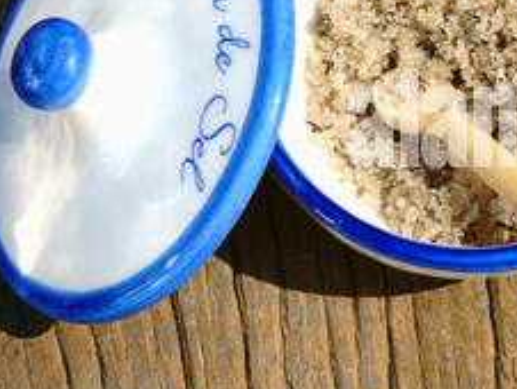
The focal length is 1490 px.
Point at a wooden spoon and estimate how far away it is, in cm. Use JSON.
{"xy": [483, 159], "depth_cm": 32.1}
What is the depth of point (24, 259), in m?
0.329
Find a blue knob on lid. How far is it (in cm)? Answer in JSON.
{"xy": [51, 65], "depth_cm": 29.7}
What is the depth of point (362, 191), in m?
0.338
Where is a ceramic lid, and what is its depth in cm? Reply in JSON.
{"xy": [136, 94], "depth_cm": 31.2}
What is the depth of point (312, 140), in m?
0.340
